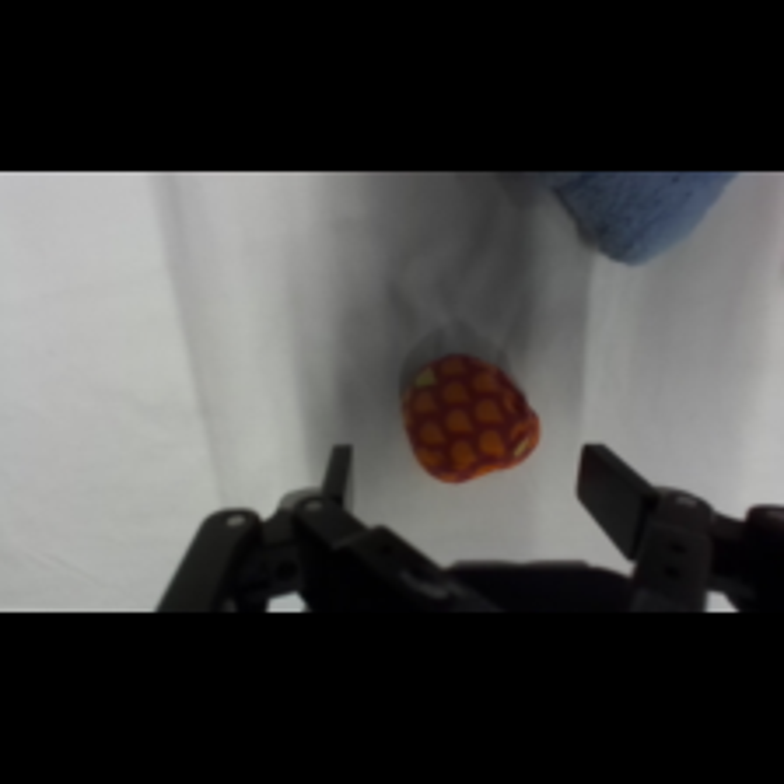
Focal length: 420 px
Does the red ball measure less than 100 millimetres from side to side? (Y/N)
Y.
how far away is the red ball from the camera in this shot
200 millimetres.
